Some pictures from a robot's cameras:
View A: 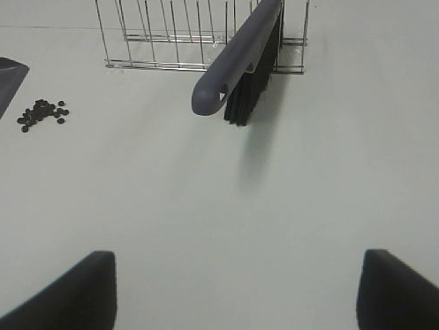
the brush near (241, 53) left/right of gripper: Right
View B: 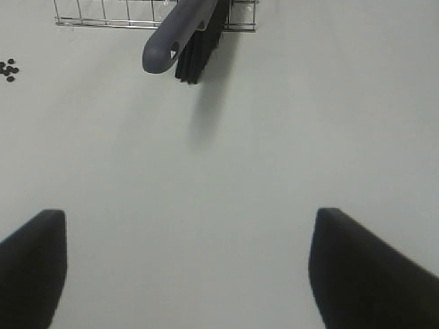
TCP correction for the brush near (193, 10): Right: 0.014 m, then up: 0.017 m
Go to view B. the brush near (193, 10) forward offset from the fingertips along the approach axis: 0.378 m
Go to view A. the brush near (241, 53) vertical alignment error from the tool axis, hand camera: Up: 0.017 m
